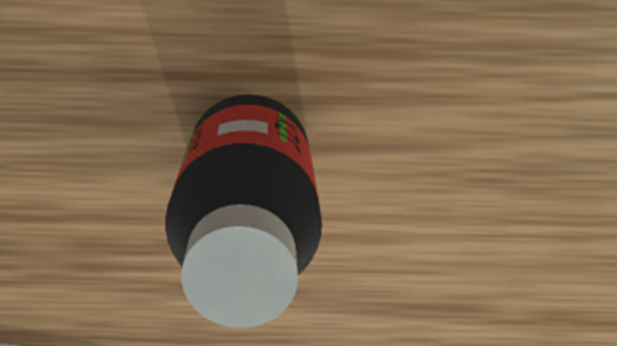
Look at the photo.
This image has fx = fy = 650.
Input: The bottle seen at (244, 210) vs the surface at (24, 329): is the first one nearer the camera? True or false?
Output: True.
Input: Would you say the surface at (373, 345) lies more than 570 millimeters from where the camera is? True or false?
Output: False.
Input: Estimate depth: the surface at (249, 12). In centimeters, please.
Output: It's roughly 23.5 centimeters from the lens.
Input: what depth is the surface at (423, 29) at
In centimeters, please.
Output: It's 24.1 centimeters away.
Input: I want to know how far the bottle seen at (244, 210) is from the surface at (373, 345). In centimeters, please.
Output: It comes to 14.7 centimeters.
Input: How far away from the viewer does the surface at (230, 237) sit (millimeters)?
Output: The depth is 162 millimeters.
